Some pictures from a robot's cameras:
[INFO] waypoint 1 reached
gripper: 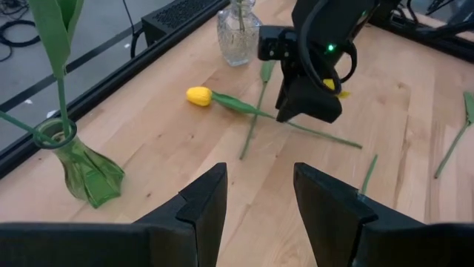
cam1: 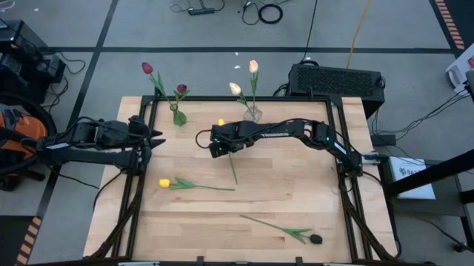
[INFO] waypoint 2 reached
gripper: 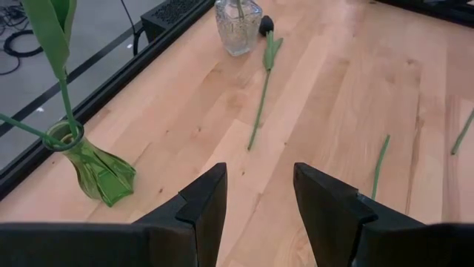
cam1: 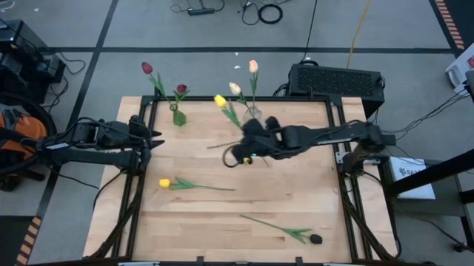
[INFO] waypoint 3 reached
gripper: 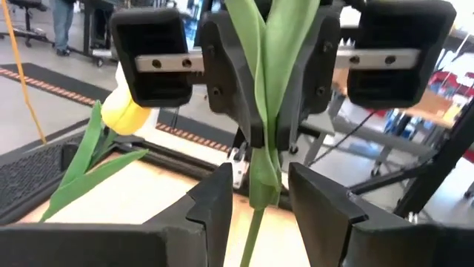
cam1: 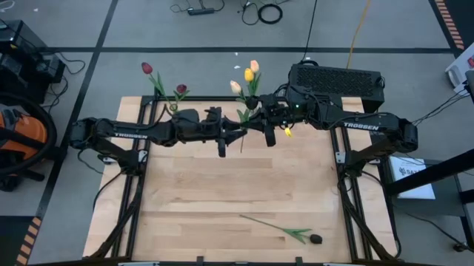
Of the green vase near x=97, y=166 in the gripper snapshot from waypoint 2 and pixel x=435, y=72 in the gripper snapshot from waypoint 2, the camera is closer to the green vase near x=97, y=166 in the gripper snapshot from waypoint 2.
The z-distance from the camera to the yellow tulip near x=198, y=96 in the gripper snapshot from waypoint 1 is 406 millimeters.
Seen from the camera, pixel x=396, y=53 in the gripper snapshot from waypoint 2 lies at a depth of 518 millimeters.
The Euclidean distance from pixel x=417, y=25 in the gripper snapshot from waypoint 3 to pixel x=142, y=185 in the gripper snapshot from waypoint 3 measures 530 millimeters.
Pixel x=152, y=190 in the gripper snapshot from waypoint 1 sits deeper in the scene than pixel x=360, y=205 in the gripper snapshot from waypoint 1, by 265 millimeters.
